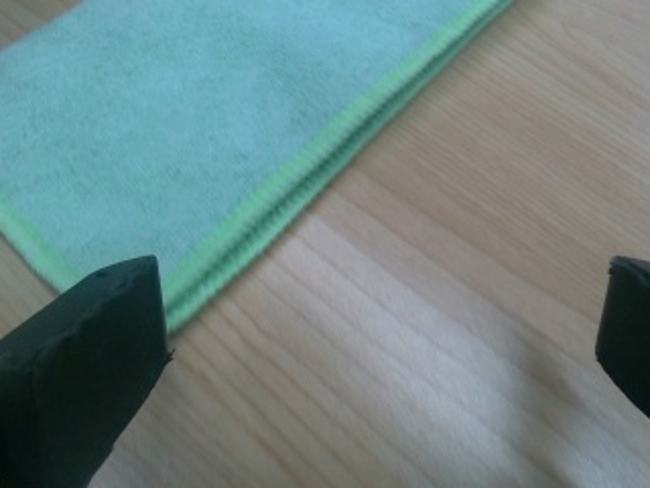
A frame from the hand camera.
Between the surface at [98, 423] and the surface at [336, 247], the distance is 77 millimetres.
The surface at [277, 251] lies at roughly 129 millimetres from the camera.
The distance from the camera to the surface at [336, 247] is 128 millimetres.
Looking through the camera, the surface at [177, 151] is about 147 millimetres away.
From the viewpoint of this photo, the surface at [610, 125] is 141 millimetres away.
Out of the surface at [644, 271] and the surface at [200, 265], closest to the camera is the surface at [644, 271].
